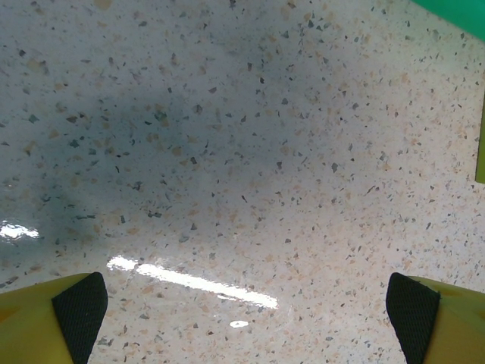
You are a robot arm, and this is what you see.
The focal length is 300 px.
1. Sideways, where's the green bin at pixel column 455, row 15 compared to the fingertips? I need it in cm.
9.5 cm to the right
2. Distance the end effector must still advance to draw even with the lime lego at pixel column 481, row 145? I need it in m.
0.084 m
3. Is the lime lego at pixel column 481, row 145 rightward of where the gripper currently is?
yes
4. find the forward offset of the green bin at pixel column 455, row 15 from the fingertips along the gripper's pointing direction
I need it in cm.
8.9 cm
